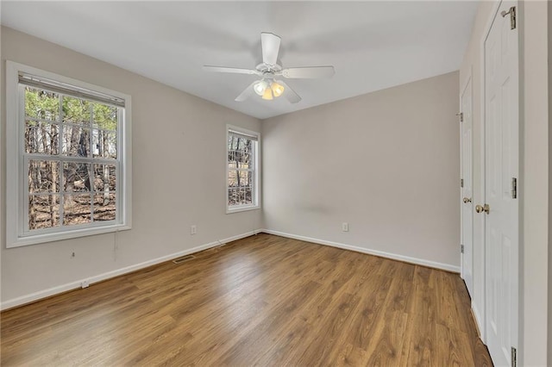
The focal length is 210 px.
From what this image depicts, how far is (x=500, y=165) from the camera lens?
1182mm

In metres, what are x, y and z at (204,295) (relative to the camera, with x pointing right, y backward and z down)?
(-0.70, -2.09, 1.10)

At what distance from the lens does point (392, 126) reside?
301 cm

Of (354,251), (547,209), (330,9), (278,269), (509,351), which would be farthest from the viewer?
(354,251)

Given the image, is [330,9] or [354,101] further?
[354,101]

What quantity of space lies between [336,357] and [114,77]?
11.4 ft

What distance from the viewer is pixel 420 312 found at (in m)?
1.80

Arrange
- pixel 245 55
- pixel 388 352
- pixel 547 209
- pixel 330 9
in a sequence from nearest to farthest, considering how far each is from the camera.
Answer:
pixel 547 209 < pixel 388 352 < pixel 330 9 < pixel 245 55

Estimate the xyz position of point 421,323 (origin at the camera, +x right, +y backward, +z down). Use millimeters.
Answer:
(1136, -1657, 1095)

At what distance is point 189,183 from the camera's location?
10.8 ft

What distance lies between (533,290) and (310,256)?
2.47 metres

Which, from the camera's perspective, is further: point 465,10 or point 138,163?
point 138,163

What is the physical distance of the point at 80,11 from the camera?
1700 millimetres

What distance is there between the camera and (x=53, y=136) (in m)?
2.15

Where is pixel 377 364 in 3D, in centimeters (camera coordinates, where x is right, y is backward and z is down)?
(62, -130, 111)

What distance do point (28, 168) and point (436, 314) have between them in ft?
12.7

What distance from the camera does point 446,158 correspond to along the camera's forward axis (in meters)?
2.62

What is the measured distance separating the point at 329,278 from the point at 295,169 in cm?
212

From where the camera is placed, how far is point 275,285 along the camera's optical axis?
2281mm

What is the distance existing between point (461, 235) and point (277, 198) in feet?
9.36

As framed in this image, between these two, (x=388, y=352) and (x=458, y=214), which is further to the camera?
(x=458, y=214)

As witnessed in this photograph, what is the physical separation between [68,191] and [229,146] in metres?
2.36

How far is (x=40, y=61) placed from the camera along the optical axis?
6.62 ft
